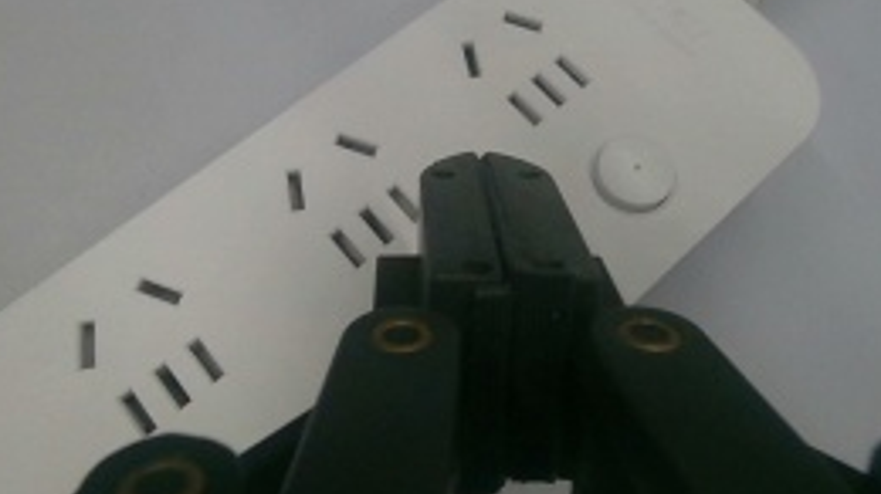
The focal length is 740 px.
- Would a 30mm gap between the fingers be wide enough for the round button?
= yep
- Which direction in the image, down or up, should the round button be moved toward the power strip?
= up
- Is it left or right that the round button needs to move in order to be horizontally centred in the image?
= left
- Would the power strip need to be nudged right or left to be horizontally centred in the image?
= left
